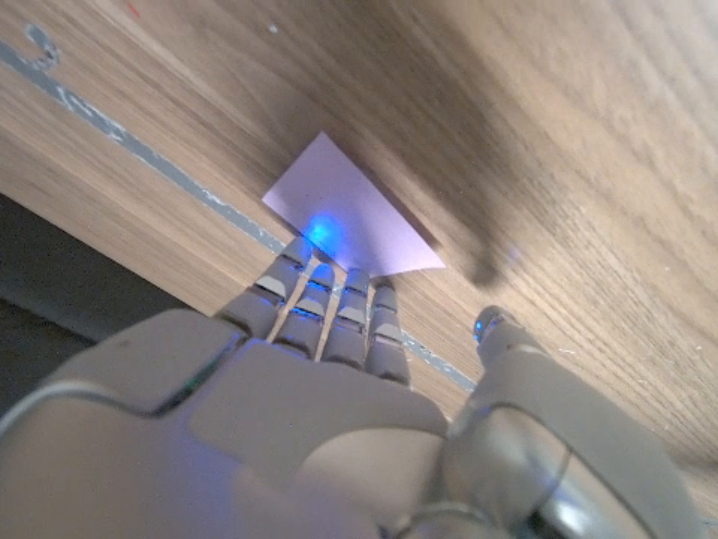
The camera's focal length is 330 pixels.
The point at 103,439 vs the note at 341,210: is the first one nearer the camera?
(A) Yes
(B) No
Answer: (A) Yes
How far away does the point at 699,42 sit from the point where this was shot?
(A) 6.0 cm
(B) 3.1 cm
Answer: (A) 6.0 cm
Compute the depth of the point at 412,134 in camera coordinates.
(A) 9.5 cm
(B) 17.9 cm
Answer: (A) 9.5 cm
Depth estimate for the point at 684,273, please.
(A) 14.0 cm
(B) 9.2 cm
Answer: (B) 9.2 cm
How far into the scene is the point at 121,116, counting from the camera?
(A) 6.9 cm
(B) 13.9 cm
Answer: (B) 13.9 cm
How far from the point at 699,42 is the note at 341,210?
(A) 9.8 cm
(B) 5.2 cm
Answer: (A) 9.8 cm
